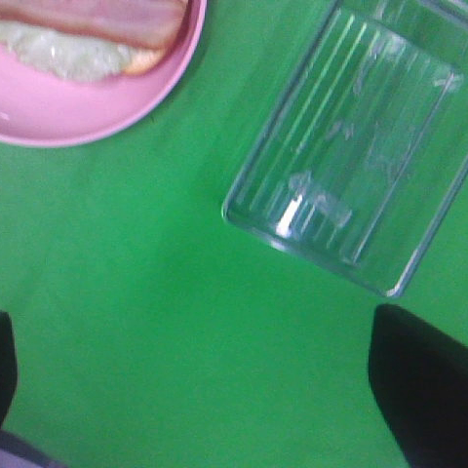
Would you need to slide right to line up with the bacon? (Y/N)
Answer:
N
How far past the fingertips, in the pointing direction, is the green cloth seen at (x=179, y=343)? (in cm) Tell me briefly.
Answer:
20.9 cm forward.
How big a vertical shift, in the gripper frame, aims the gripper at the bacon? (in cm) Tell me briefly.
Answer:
You need 7.6 cm up.
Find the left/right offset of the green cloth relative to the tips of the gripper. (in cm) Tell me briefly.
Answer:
Should be 0.3 cm left.
